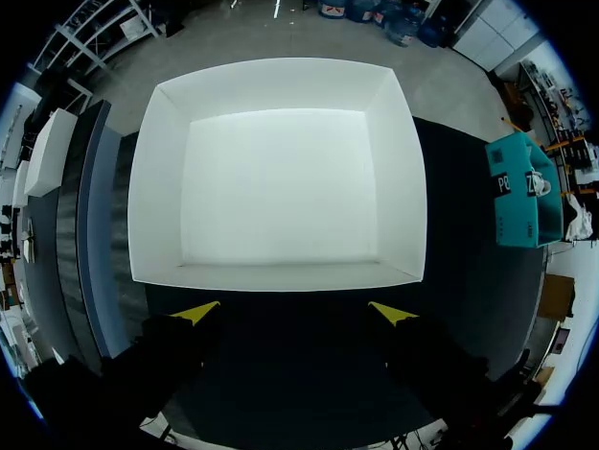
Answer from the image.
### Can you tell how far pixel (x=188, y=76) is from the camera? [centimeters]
Its depth is about 21.4 cm.

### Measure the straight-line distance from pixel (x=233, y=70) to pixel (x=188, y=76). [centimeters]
I'd say 7.3 cm.

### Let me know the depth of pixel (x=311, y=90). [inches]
Looks like 11.6 in.

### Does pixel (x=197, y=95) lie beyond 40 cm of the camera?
no

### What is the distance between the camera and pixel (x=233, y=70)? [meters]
Looks like 0.226 m.

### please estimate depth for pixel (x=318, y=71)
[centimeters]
Roughly 24.3 cm.

